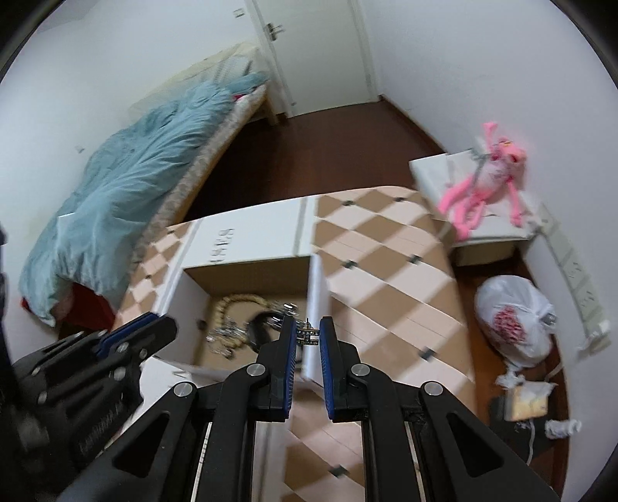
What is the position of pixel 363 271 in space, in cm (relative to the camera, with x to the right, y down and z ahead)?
(7.1, 1.1, 29.0)

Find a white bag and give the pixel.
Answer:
[513, 320]

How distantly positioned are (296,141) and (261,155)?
0.286m

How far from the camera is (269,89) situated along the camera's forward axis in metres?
1.819

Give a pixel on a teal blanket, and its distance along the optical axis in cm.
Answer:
(127, 181), 48.1 cm

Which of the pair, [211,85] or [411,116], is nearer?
[211,85]

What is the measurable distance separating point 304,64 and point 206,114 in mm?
1453

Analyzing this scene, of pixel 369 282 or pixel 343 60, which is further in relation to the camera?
pixel 343 60

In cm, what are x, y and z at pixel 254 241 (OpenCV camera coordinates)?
(-8.4, -3.4, 37.6)

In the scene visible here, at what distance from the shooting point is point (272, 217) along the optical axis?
40.0 centimetres

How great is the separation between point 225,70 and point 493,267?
2358 millimetres

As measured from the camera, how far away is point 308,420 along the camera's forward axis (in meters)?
0.199

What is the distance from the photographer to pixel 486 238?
1.754 feet

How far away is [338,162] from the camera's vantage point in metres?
1.305

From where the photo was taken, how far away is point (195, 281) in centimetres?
29.5

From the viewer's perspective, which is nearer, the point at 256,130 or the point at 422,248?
the point at 422,248

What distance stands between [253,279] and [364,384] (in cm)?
22.3

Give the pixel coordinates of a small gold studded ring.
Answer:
(308,335)

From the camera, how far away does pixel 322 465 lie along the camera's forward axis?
0.166m

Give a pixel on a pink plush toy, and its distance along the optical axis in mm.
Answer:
(486, 181), 556 mm

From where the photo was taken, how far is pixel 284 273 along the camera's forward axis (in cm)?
26.1
